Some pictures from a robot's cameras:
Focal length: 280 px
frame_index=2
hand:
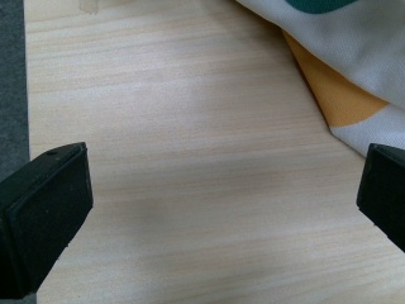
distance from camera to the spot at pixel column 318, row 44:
11.0 cm.
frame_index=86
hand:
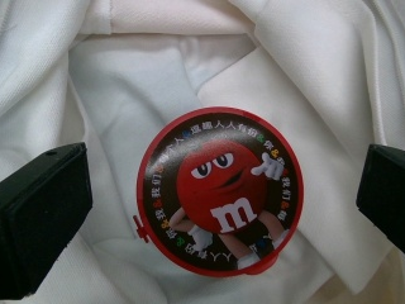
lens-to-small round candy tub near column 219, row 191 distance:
10.3 cm.
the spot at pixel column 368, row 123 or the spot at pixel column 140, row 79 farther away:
The spot at pixel column 140, row 79.
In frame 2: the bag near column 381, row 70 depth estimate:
10.1 cm.
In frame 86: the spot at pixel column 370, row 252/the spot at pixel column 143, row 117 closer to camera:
The spot at pixel column 370, row 252.
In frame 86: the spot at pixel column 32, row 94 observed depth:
13.8 cm.
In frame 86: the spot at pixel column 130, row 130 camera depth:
18.4 cm.
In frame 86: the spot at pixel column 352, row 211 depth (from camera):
16.2 cm.
